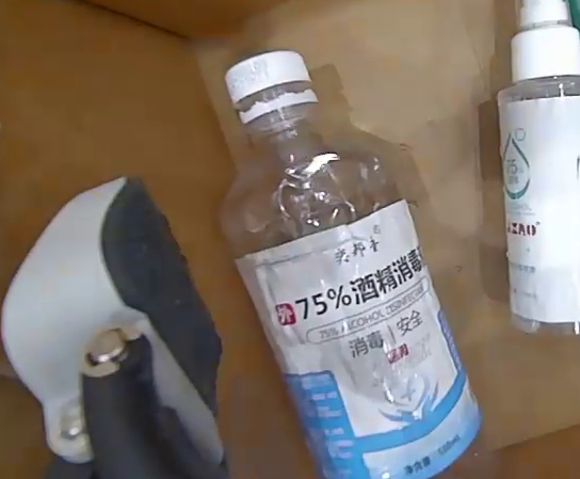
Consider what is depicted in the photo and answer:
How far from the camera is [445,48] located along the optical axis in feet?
0.80

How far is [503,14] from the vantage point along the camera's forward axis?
0.758 feet

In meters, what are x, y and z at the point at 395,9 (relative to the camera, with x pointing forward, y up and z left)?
(0.250, 0.118, -0.052)

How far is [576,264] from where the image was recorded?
0.644ft

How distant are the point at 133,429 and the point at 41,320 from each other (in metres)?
0.03

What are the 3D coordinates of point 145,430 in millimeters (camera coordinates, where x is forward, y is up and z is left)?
(79, -26, 20)

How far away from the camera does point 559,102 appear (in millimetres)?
185

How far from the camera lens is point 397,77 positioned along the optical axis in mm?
254

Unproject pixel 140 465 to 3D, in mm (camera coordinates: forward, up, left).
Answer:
(76, -30, 19)

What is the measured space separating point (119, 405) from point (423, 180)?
206mm

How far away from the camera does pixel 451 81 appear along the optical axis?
245 mm

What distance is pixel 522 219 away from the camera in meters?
0.21

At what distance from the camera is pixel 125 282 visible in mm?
96

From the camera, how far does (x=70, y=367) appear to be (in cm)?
9.4
